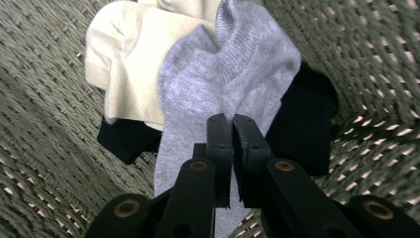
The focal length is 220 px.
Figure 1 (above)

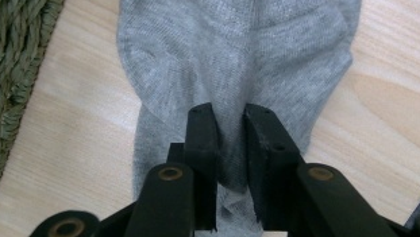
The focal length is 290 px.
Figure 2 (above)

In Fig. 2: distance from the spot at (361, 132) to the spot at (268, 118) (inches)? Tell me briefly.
About 2.7 inches apart.
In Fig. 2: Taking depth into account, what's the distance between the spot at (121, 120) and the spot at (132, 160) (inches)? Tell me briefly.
About 0.8 inches apart.
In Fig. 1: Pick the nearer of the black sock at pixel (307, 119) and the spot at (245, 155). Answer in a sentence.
The spot at (245, 155) is nearer the lens.
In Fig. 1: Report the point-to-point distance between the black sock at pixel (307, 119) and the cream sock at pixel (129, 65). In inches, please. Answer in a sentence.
It's about 5.0 inches.
